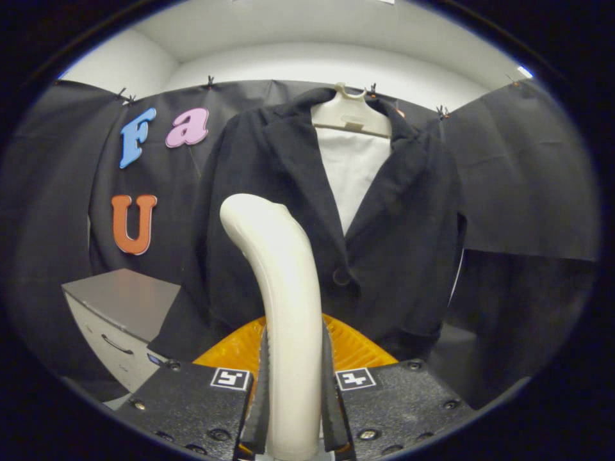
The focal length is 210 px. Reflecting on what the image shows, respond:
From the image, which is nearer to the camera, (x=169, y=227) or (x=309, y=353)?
(x=309, y=353)

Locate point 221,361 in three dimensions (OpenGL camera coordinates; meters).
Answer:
(-0.040, -0.070, -0.071)

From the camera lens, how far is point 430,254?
0.822ft

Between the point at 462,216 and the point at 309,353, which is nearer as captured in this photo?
the point at 309,353

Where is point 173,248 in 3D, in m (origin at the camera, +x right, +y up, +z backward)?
(-0.528, -0.082, -0.690)

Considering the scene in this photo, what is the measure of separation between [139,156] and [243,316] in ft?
3.194

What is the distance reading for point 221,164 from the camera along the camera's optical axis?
0.876 ft

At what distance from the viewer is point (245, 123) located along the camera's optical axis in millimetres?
270

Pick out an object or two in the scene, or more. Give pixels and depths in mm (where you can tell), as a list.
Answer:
- black jacket (396, 224): 250 mm
- white ceiling (285, 22)
- cream hanger (351, 114)
- drawer handle (116, 346)
- garment steamer (284, 281): 108 mm

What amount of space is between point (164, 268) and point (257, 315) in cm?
71.4

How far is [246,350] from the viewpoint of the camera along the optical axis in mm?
85

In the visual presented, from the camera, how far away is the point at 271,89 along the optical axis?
0.703 m

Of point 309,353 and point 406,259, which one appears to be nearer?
point 309,353

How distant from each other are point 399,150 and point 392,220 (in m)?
0.117

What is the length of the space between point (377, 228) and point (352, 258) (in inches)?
2.08

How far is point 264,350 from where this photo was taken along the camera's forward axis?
88mm

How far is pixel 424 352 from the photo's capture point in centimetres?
23.1

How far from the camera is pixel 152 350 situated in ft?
0.648
